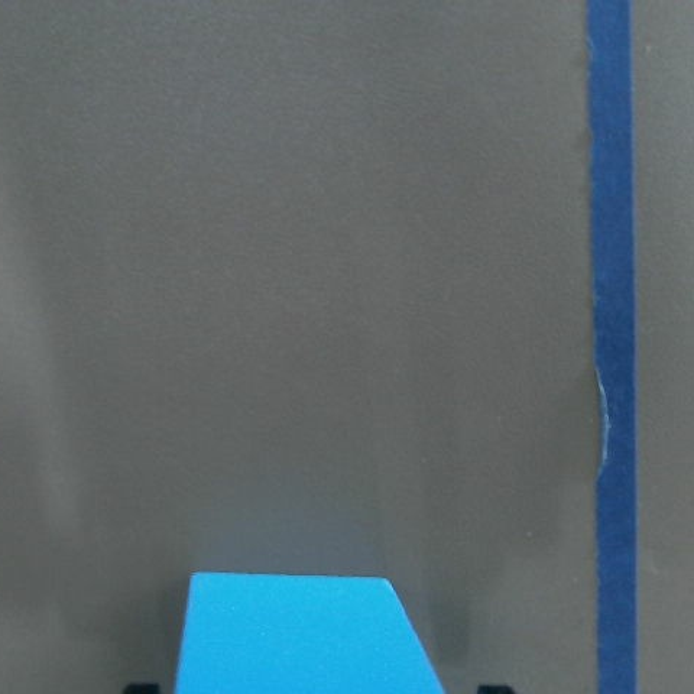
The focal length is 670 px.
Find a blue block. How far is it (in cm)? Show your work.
Pixel: (262, 635)
Edge pixels: (184, 633), (414, 633)
Apparent size = 414 - 184 = 230 px
Actual size ≈ 4.6 cm
Distance = focal length × actual size / apparent size = 670 × 4.6 / 230 = 13.4 cm
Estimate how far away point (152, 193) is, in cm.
15.3
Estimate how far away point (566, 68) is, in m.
0.152
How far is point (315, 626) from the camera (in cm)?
13.7
